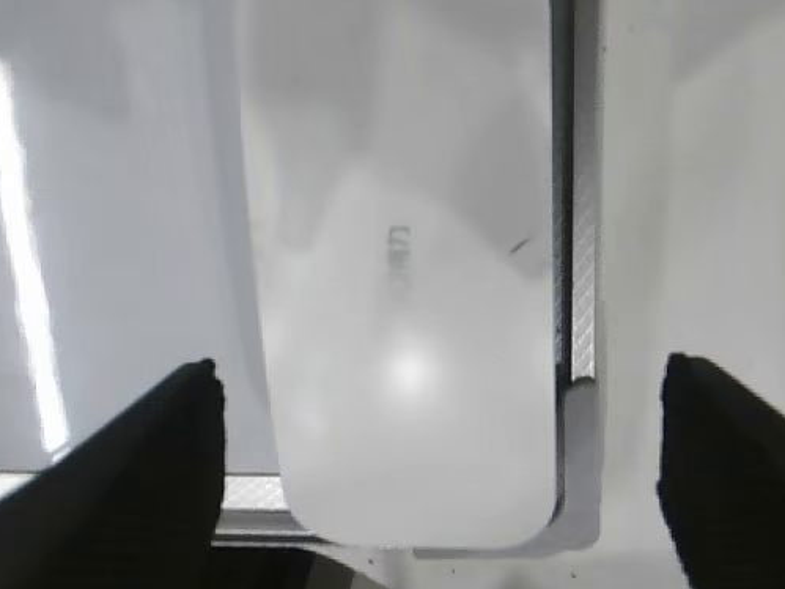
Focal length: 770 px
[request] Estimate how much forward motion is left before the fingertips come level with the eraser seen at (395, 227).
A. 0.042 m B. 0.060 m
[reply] A
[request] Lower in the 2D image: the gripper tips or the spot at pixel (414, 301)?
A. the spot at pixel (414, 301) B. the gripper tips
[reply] B
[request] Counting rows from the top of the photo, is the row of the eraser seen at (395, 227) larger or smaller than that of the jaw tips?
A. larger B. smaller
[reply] B
